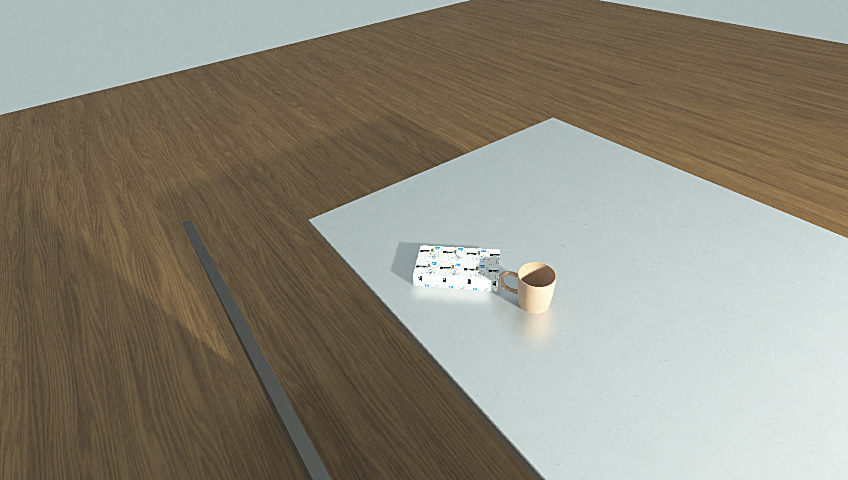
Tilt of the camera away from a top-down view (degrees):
51
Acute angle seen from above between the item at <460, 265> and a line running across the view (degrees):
9
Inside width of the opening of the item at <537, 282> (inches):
2.9
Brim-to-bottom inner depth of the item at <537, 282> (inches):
3.0
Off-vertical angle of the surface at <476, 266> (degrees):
90
